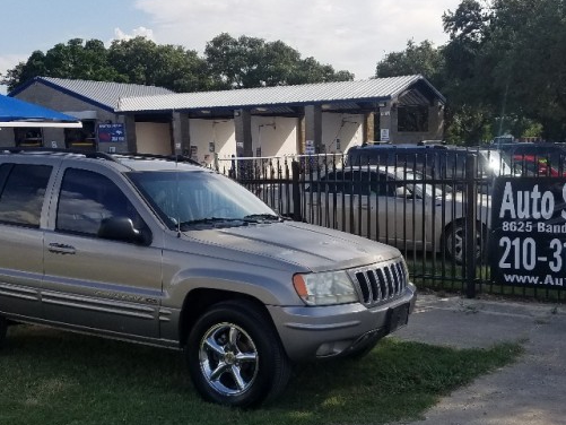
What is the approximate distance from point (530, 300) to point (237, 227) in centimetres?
433

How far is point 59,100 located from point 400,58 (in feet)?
124

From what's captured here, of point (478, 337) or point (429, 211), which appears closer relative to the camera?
point (478, 337)

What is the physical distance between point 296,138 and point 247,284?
115 ft

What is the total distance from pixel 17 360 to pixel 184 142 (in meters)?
32.1

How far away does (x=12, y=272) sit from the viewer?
21.2 feet

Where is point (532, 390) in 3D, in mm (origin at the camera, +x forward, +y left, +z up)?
(5701, -1963, -1399)

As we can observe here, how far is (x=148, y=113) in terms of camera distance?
39189 mm

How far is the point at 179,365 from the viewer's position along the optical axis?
651cm

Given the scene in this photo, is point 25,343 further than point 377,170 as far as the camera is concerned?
No

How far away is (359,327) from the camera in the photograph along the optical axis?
5.33 m

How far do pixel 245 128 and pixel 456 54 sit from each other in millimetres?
16660

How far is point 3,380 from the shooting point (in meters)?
6.18

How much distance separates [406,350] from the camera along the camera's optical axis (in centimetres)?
677

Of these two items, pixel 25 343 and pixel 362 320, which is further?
pixel 25 343

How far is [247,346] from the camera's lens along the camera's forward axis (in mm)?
5400

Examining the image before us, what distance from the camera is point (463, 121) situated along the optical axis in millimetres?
57726

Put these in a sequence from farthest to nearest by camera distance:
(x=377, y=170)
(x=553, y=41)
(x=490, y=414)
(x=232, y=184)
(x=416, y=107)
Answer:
1. (x=416, y=107)
2. (x=553, y=41)
3. (x=377, y=170)
4. (x=232, y=184)
5. (x=490, y=414)

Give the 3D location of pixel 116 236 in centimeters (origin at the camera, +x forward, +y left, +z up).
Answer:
(565, 125, -18)

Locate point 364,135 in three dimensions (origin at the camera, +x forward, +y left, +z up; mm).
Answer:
(39738, -4377, 4149)

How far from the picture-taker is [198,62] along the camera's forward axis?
215 feet

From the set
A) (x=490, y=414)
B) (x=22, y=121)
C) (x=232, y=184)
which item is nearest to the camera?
(x=490, y=414)

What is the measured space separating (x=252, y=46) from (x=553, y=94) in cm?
4168
